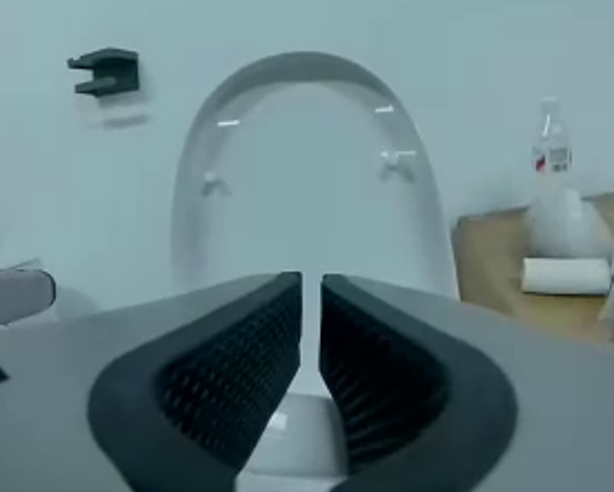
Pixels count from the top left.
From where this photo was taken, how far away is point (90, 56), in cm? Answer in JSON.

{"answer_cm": 64}

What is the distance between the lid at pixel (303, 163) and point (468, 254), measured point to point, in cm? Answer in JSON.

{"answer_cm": 31}

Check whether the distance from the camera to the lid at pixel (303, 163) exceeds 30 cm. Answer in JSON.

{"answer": true}

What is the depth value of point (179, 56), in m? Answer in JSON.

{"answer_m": 0.67}

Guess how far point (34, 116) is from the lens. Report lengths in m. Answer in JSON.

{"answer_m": 0.86}

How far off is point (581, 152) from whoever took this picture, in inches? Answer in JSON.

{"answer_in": 21}

